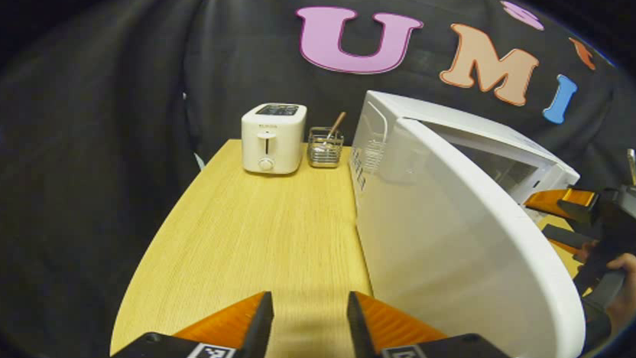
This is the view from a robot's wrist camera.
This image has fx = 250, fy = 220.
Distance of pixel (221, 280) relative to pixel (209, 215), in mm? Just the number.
155
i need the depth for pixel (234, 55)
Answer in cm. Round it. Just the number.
57
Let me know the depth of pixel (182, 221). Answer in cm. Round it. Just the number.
37
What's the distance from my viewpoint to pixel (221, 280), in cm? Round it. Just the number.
29
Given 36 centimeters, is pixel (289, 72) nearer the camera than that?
No
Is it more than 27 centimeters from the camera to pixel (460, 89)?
Yes
